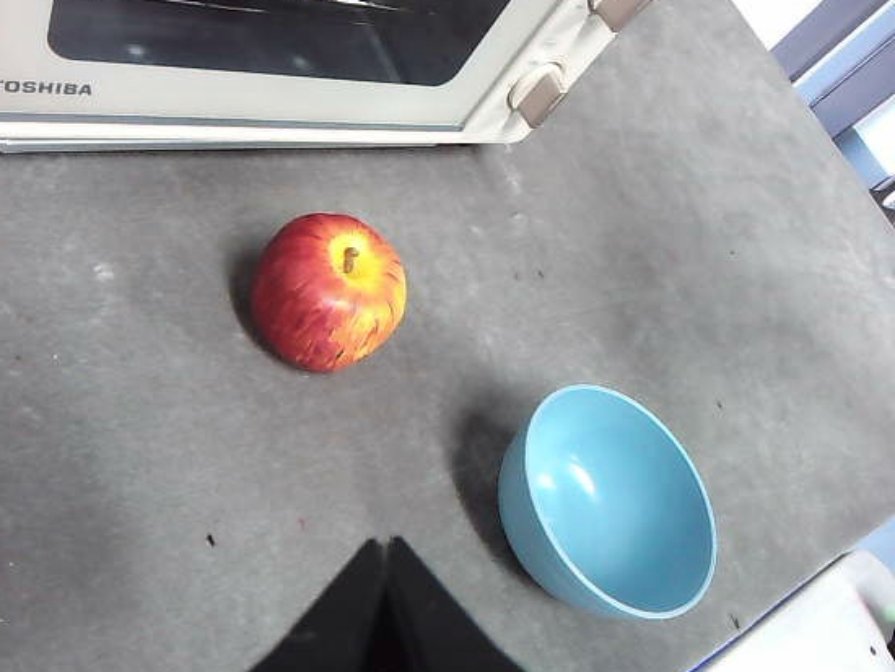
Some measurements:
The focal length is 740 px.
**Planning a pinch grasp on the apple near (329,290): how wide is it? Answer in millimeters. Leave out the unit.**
71

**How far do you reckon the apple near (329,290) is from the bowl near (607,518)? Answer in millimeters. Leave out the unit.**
213

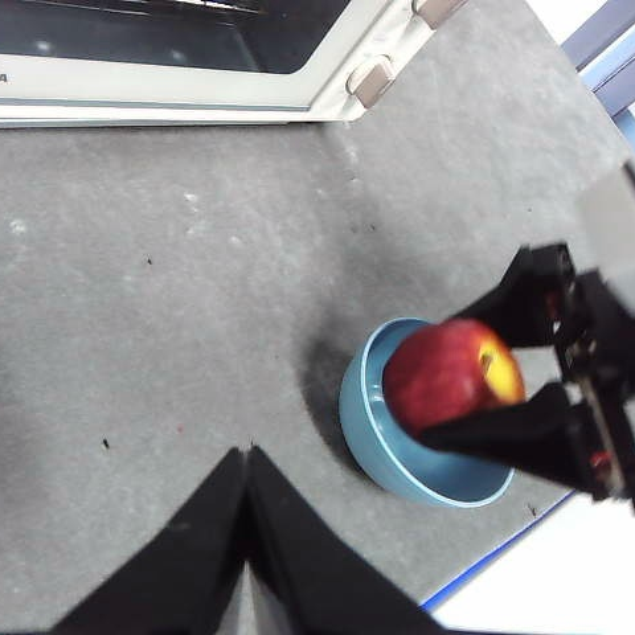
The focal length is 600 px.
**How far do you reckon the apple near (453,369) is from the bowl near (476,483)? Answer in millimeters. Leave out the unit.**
88

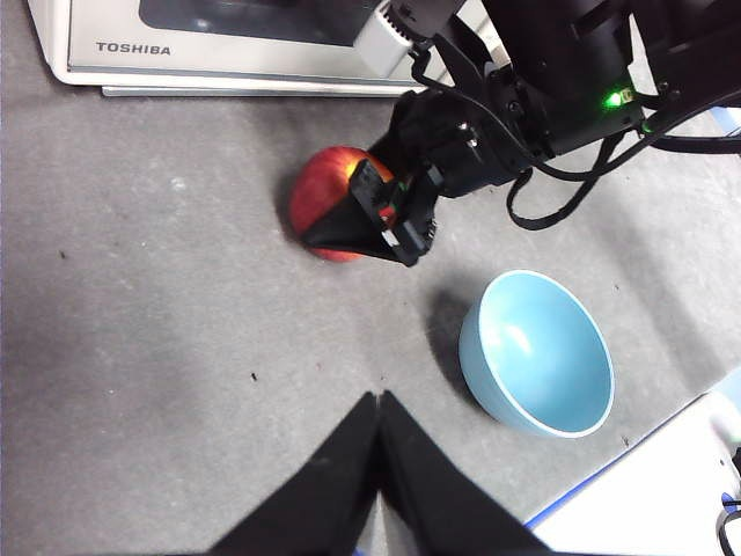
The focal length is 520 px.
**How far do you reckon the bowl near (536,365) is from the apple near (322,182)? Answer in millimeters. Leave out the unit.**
226

